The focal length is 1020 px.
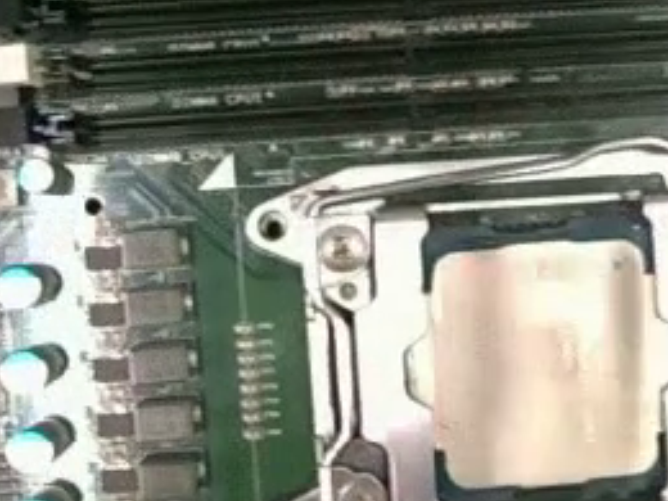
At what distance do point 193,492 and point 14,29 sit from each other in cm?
8.5

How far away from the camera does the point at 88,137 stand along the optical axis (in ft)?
0.60

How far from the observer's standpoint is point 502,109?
7.37 inches

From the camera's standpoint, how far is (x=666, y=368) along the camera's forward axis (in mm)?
183

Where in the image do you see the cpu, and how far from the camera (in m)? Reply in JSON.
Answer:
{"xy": [543, 353], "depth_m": 0.181}

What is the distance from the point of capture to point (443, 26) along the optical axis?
18.7 centimetres

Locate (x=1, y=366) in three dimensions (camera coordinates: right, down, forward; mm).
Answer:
(-57, 20, 180)

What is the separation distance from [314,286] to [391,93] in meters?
0.04

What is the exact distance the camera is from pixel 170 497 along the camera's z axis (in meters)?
0.18

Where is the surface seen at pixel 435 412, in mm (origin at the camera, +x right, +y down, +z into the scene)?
(18, 29, 182)

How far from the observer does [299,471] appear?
189mm

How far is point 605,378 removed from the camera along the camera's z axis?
7.12 inches

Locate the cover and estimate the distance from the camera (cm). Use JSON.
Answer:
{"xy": [368, 368], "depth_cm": 18.3}

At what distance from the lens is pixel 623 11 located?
18.7 centimetres
